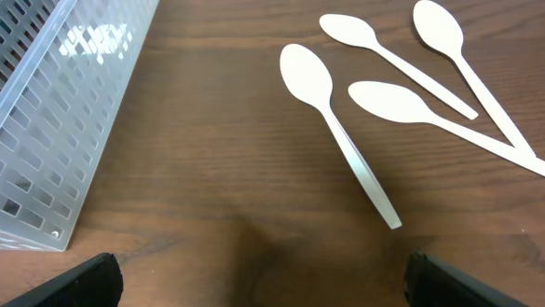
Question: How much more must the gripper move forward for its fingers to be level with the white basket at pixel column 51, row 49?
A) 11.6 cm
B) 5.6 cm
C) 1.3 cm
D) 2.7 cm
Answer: A

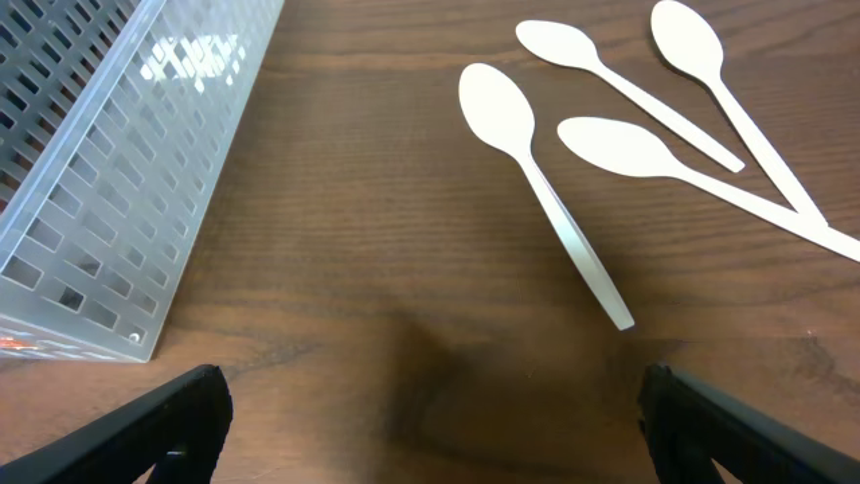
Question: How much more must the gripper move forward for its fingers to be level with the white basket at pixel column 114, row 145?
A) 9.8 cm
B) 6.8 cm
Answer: A

